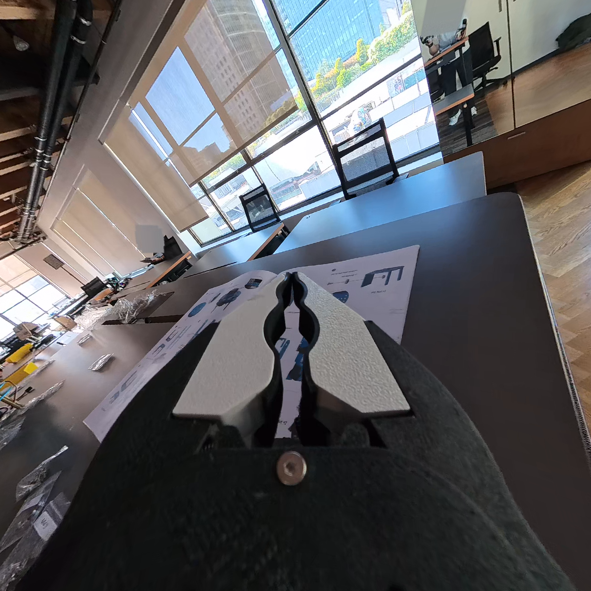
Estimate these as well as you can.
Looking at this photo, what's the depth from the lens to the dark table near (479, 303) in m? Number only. 0.18
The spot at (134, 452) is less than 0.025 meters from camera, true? No
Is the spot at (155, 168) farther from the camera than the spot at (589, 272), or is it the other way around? spot at (155, 168)
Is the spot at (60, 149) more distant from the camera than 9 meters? No
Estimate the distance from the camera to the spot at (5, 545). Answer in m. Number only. 0.23
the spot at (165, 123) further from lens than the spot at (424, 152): Yes
